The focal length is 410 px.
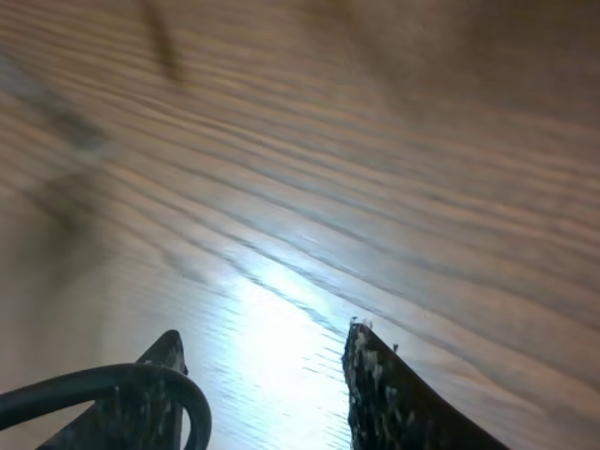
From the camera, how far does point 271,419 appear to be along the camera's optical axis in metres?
0.244

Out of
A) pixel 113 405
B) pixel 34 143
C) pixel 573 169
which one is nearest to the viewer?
pixel 113 405

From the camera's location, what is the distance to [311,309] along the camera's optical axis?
220 mm

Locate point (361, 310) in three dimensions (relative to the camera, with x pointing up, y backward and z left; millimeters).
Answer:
(-44, -213, -31)

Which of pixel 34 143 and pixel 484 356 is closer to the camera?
pixel 484 356

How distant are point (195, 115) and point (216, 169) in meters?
0.030

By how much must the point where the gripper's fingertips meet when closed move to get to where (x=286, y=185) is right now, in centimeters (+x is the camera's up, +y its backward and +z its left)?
(5.4, -11.3, -0.3)

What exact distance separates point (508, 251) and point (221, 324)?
6.05 inches

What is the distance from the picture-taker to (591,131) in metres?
0.171

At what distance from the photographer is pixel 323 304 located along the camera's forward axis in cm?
21.8

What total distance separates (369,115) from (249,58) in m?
0.065

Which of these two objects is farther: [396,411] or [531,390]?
[531,390]

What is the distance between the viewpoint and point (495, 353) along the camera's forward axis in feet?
0.661

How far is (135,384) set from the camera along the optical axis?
67mm

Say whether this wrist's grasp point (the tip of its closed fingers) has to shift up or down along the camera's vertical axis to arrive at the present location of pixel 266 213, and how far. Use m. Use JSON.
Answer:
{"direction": "up", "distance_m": 0.041}

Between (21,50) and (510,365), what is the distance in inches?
12.57

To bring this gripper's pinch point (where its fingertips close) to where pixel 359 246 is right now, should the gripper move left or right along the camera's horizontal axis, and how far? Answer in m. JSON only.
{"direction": "right", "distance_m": 0.039}

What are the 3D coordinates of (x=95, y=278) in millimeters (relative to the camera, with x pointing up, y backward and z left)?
(-35, -254, 135)

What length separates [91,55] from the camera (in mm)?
217

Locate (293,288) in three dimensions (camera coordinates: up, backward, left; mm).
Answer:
(-34, -220, 4)

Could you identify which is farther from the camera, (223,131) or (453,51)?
(223,131)

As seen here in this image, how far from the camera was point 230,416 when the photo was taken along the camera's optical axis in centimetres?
25.2

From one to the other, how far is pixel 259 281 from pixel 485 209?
0.117 meters

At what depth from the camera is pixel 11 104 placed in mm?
239

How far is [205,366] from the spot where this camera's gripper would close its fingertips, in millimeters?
170

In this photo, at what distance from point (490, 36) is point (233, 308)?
18.1 cm

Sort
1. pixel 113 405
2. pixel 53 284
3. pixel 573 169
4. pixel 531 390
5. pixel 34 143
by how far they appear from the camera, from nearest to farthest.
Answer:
pixel 113 405
pixel 573 169
pixel 531 390
pixel 34 143
pixel 53 284
